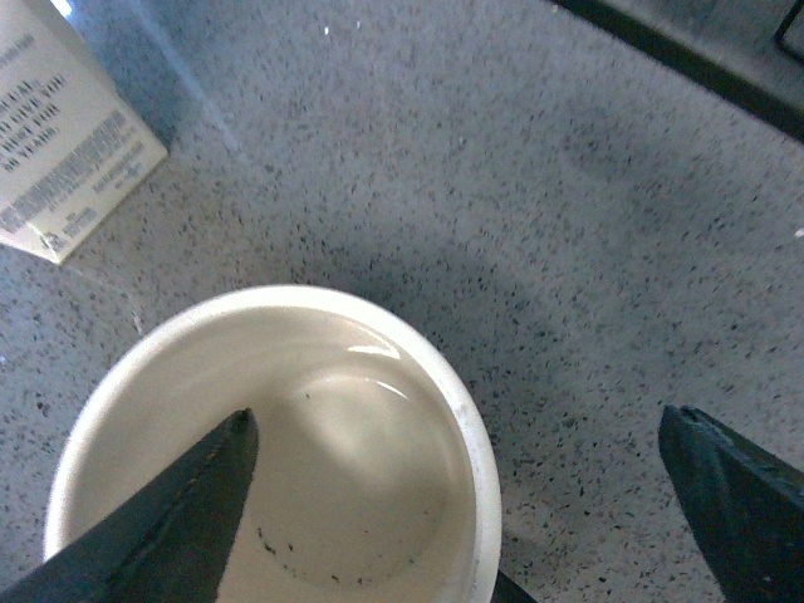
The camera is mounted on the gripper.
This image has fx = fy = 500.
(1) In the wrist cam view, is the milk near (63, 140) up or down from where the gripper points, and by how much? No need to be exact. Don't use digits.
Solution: up three centimetres
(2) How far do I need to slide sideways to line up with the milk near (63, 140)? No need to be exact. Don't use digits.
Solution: left fourteen centimetres
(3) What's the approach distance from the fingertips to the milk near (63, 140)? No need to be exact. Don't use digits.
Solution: twelve centimetres
